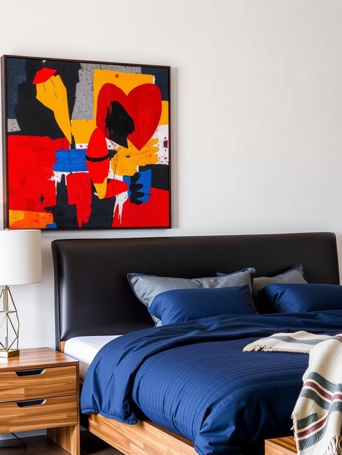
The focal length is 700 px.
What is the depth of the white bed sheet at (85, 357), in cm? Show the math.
Edges: (120, 335), (82, 379)
Real span ≈ 32.4 cm
Span in the image = √((120 − 82)² + (379 − 335)²) = 58 px
Depth = focal length × real span ÷ span in the image = 700 × 32.4 ÷ 58 = 391.0 cm
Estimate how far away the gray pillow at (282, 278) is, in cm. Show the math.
Edges: (252, 288), (303, 274)
Real span ≈ 33.9 cm
Span in the image = √((303 − 252)² + (288 − 274)²) = 53 px
Depth = focal length × real span ÷ span in the image = 700 × 33.9 ÷ 53 = 447.7 cm
